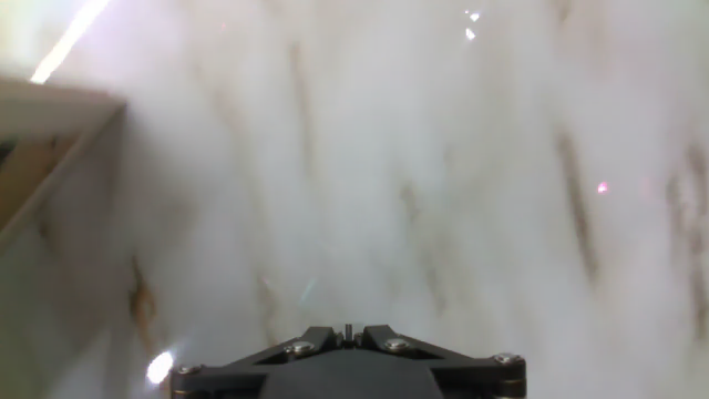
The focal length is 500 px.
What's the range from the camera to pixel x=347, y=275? That's 31.3 centimeters.
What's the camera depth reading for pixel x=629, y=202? Depth: 30.3 centimeters.
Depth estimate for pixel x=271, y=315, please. 31.6 centimeters from the camera.
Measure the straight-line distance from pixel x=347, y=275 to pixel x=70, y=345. Looks like 18.5 centimeters.
